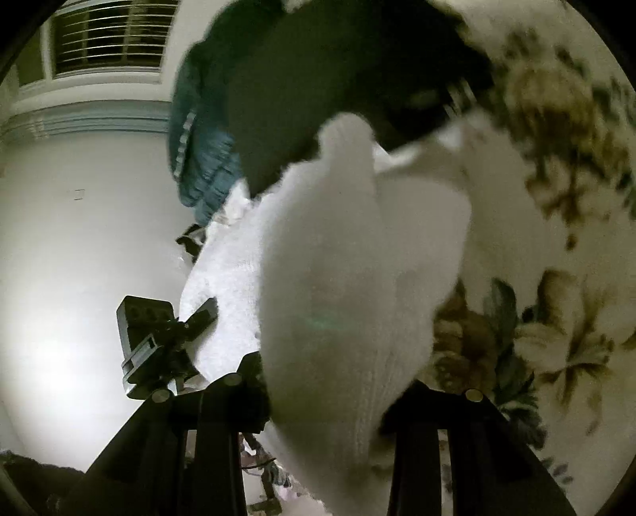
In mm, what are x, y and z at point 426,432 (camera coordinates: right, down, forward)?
(31, 46, 54)

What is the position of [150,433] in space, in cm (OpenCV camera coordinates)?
(-5.0, 4.9, 4.8)

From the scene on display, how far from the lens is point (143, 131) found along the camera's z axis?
1.31 metres

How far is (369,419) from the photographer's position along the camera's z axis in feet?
0.23

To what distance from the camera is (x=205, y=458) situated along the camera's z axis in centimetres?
4.3

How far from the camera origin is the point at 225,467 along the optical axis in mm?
42

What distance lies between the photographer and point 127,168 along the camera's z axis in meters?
1.46

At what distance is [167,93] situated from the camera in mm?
1147

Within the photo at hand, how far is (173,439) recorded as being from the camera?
0.05m

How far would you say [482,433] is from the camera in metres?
0.05
